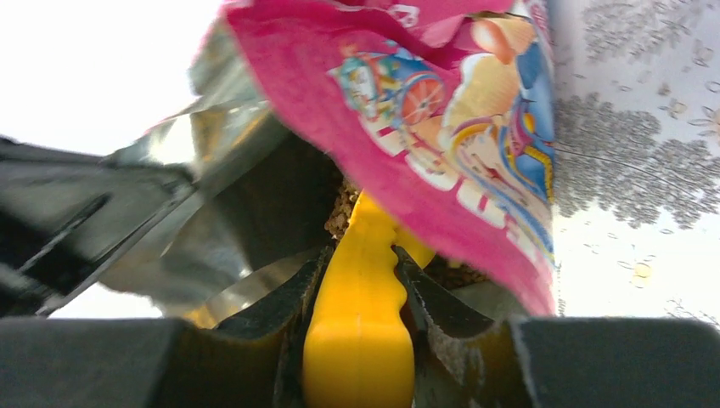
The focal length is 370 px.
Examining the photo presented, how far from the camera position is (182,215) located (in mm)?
187

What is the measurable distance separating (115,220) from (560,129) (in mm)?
298

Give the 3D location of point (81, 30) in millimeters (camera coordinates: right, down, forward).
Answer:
(-456, -287, 587)

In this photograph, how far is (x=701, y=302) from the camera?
20.0 centimetres

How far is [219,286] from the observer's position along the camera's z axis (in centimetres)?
21.6

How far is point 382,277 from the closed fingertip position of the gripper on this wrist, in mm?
45

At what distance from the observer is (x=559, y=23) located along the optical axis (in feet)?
0.921

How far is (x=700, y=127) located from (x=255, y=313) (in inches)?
9.80

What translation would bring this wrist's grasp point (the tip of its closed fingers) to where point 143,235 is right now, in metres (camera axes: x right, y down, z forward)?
(-0.106, -0.005, 0.028)

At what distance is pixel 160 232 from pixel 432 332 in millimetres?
168

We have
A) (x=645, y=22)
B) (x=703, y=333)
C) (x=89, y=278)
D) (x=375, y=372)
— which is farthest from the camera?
(x=645, y=22)

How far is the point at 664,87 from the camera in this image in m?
0.215

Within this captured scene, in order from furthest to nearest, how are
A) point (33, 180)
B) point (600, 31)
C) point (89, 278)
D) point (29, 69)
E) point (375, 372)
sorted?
point (29, 69)
point (600, 31)
point (89, 278)
point (33, 180)
point (375, 372)

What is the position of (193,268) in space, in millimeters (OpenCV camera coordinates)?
(-97, 34, 209)

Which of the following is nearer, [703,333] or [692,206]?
[703,333]

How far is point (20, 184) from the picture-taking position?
15.0 centimetres

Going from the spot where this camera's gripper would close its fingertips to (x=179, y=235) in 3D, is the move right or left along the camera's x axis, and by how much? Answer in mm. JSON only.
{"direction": "left", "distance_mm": 99}

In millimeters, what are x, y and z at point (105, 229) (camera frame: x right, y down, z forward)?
(-121, 10, 171)

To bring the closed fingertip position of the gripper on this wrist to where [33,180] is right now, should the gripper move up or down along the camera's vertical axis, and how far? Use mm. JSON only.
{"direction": "up", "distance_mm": 30}

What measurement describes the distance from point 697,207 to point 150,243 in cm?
29.6

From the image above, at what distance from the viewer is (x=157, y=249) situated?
0.194 meters

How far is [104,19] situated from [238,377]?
2.489ft

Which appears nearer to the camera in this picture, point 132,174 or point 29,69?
point 132,174

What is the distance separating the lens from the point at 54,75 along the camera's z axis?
0.588 m

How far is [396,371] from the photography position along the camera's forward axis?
7.5cm

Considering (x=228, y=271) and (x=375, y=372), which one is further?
(x=228, y=271)

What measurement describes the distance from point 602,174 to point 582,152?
0.022 meters
